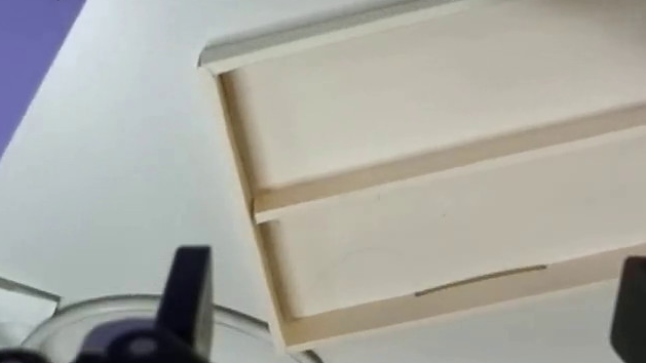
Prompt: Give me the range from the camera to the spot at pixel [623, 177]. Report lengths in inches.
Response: Relative to the camera, the spot at pixel [623, 177] sits at a depth of 17.9 in.

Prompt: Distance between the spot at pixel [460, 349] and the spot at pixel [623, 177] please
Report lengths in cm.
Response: The spot at pixel [460, 349] and the spot at pixel [623, 177] sit about 15.0 cm from each other.

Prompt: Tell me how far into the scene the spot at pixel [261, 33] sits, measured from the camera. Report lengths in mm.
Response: The estimated depth of the spot at pixel [261, 33] from the camera is 384 mm.

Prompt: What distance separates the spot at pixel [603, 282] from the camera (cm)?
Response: The spot at pixel [603, 282] sits 47.0 cm from the camera.

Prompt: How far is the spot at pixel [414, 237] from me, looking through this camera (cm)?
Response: The camera is separated from the spot at pixel [414, 237] by 45.4 cm.

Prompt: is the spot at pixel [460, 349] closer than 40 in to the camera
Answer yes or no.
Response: yes

